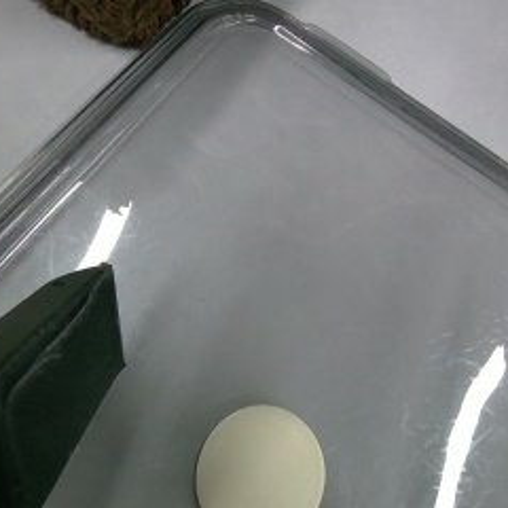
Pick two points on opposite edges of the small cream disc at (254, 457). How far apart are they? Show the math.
Real size: about 3.4 cm
Endpoints: (200, 457), (322, 457)
Size in the image = 322 - 200 = 122 px
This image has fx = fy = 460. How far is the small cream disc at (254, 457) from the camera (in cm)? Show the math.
Depth = focal length * real size / size in the image = 460 * 3.4 / 122 = 12.8 cm
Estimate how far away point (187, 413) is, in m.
0.125
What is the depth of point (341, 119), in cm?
17.7
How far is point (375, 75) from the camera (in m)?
0.190
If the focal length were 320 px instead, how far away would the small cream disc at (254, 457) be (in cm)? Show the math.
Depth = focal length * real size / size in the image = 320 * 3.4 / 122 = 8.9 cm
